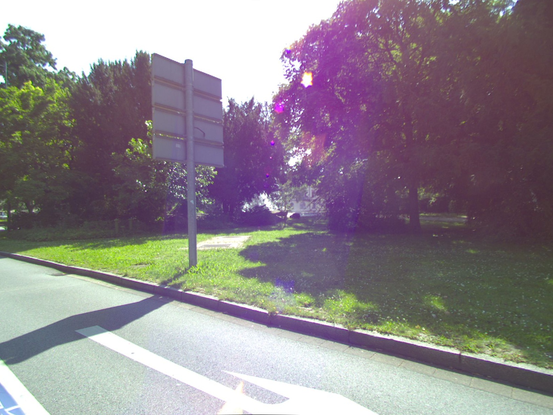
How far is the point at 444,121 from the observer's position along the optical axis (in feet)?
32.9

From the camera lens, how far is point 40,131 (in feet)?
65.0

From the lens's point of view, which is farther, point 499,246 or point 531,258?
point 499,246

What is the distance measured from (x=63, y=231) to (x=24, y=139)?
254 inches

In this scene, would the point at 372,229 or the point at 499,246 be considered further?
the point at 372,229

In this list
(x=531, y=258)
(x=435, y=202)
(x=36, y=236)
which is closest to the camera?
(x=531, y=258)

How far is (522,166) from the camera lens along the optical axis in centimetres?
917

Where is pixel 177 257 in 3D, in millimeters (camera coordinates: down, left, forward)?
(1380, 2829, 9639)

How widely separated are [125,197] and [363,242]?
1213 cm

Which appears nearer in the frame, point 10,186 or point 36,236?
point 36,236

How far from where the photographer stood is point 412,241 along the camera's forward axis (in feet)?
38.8

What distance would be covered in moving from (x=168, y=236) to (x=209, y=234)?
8.04 feet

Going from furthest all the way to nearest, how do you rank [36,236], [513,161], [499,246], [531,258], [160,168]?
1. [160,168]
2. [36,236]
3. [499,246]
4. [513,161]
5. [531,258]

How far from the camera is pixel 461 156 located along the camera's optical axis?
890 centimetres

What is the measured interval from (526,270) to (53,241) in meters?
18.5

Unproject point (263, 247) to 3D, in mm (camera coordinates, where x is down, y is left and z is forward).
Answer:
(1250, 441, 10974)

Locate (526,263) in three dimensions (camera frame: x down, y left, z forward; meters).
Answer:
(1.11, -5.13, 7.41)

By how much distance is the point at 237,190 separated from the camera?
26.1 meters

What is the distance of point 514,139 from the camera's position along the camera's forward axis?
31.8ft

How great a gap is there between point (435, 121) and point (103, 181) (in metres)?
20.3

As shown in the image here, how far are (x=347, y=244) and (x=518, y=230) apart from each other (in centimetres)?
492

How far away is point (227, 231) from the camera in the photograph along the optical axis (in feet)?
67.4

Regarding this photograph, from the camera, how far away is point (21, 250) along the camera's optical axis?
13.3 meters
